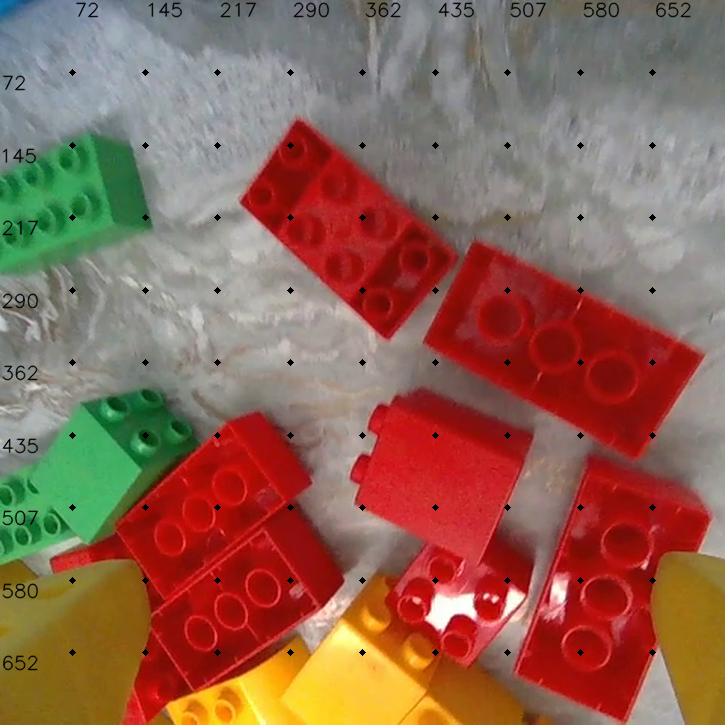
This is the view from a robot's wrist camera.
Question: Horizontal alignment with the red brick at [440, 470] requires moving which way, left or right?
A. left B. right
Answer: B

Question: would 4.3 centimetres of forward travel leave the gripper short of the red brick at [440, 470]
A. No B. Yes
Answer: B

